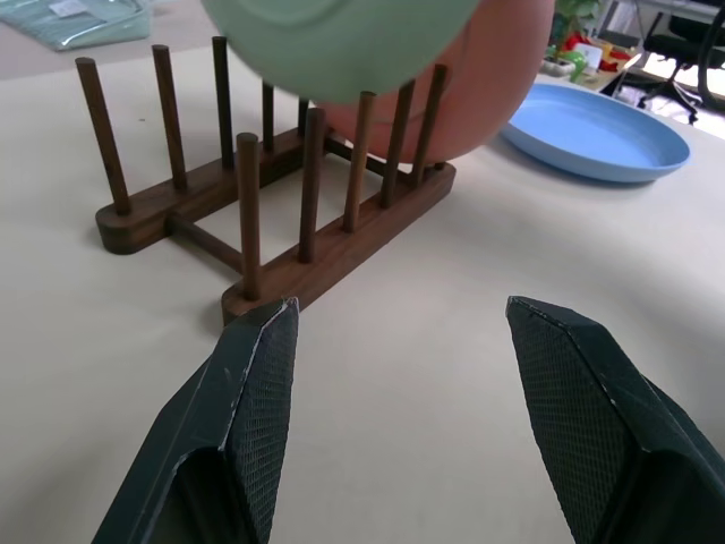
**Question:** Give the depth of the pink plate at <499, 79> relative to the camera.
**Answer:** 253 millimeters.

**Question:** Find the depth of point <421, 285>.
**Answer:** 257 millimeters.

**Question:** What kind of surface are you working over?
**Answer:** I'm working over a smooth, off-white tabletop.

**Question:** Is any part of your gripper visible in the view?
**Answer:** Yes, two dark gripper fingers can be seen at the bottom of the view.

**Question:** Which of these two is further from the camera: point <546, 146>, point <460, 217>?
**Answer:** Point <546, 146>.

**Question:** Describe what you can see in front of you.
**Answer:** A dark wooden rack with upright pegs stands on a pale tabletop, with a light green and a pink rounded dish held at its far side. A blue plate lies flat to the right, and a plant and an office chair are in the background. My two dark gripper fingers are open in the foreground.

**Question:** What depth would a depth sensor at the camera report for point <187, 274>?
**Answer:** 235 millimeters.

